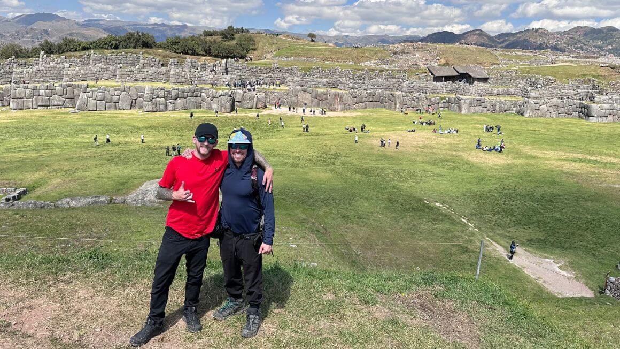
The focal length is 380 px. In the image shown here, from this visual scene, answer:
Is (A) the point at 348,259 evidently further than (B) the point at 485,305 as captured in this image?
Yes

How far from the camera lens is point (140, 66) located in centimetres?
5512

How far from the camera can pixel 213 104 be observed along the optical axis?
42125mm

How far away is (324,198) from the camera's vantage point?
17391mm

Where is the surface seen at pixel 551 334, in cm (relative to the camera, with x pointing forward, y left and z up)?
(614, -391, -259)

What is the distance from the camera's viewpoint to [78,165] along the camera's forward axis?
21.2 m

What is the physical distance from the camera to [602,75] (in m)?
71.7

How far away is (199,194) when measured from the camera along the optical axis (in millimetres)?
4816

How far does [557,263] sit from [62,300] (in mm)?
14185

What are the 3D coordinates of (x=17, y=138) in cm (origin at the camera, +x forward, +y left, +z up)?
(2753, 2126, 262)

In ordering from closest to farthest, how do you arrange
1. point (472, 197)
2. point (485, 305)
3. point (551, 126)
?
point (485, 305) < point (472, 197) < point (551, 126)

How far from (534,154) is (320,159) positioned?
15897 millimetres

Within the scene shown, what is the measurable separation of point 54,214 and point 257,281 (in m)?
10.1

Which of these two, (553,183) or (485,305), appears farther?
(553,183)

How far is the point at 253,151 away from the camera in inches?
195

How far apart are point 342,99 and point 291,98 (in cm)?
643

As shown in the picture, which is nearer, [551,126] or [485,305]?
[485,305]

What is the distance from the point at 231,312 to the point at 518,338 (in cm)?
439

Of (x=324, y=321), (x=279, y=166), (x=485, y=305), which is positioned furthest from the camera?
(x=279, y=166)

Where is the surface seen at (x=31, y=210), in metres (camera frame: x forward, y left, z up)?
(12.86, 9.44, -1.22)

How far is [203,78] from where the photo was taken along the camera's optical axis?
54094 mm

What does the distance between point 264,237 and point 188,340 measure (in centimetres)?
165

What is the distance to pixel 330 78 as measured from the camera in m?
60.5
